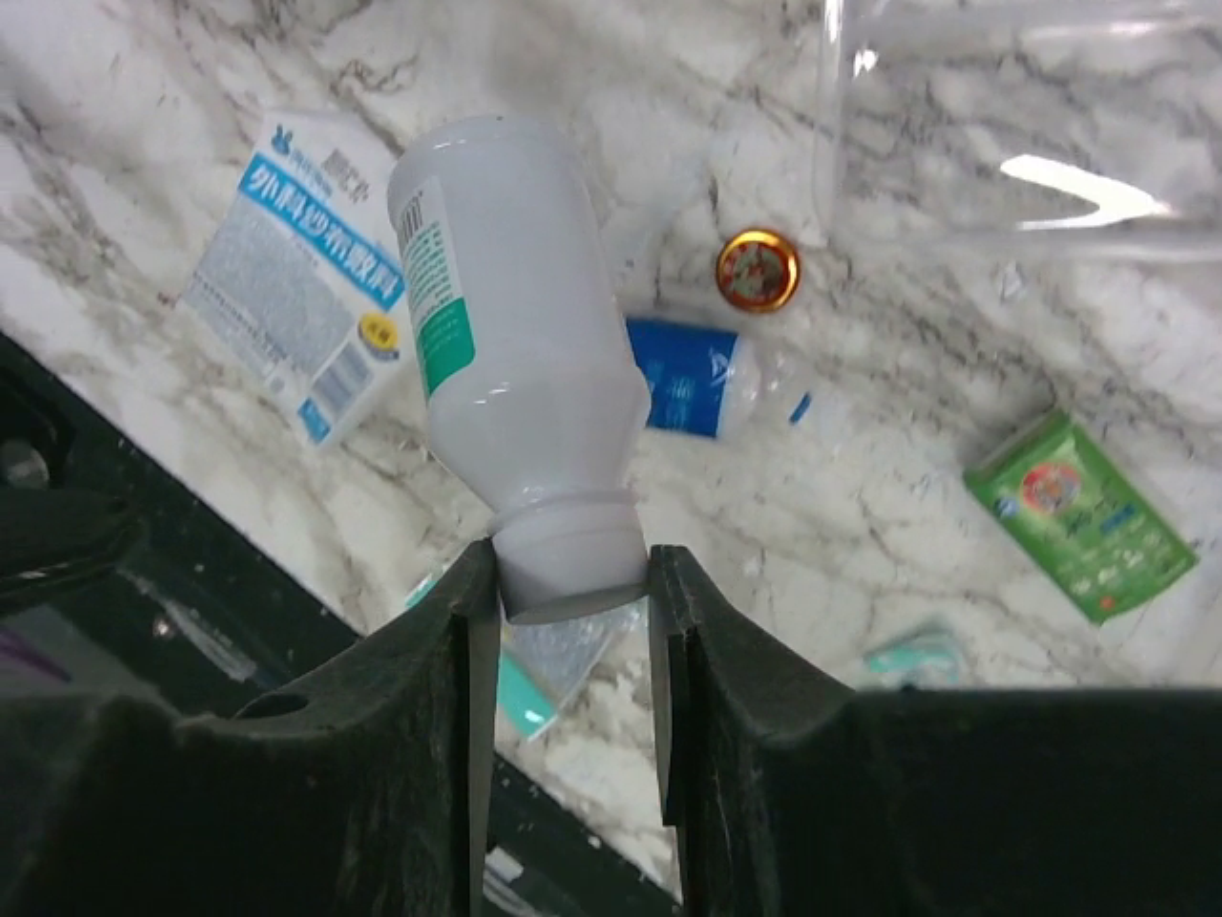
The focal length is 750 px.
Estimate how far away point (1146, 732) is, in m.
0.033
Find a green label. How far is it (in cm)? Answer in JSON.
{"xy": [1054, 491], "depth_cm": 20.9}
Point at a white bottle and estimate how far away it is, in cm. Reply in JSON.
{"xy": [537, 392], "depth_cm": 13.5}
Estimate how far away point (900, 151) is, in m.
0.213
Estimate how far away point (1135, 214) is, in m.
0.201
